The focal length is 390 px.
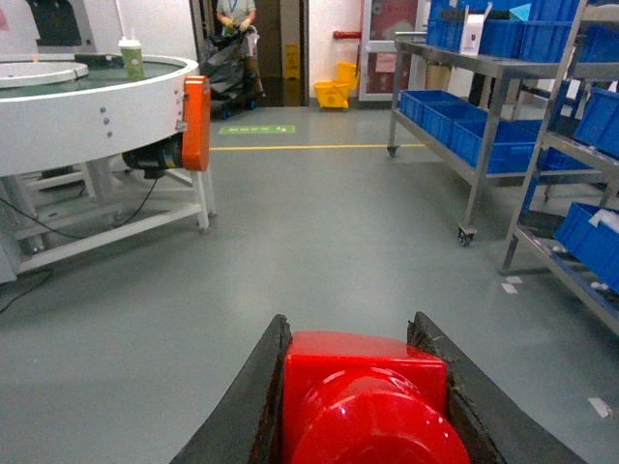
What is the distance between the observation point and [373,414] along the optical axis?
61mm

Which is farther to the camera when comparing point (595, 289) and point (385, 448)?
point (595, 289)

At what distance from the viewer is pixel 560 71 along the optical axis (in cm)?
141.4

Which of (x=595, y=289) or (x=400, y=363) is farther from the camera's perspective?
(x=595, y=289)

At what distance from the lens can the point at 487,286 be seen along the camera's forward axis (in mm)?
1785

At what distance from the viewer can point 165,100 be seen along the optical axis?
1660 millimetres

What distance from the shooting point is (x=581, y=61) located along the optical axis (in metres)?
1.690

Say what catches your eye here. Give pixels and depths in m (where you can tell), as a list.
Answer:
- red block (368,400): 0.063 m
- shelf (503,107)

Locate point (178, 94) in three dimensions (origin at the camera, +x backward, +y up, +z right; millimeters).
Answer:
(-1744, 662, -613)

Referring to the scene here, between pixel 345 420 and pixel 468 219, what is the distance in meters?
2.106

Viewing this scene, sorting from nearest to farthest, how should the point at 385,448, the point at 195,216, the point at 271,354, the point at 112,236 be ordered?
the point at 385,448 < the point at 271,354 < the point at 112,236 < the point at 195,216

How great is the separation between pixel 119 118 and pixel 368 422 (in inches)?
66.06

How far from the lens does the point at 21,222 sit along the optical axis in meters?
1.907

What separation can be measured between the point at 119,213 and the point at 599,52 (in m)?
2.489

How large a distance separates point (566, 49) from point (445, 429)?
1.736 meters

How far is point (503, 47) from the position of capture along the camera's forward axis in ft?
6.705

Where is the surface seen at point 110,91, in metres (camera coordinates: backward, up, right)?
(-1.421, 0.551, -0.748)

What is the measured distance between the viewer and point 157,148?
5.926 ft
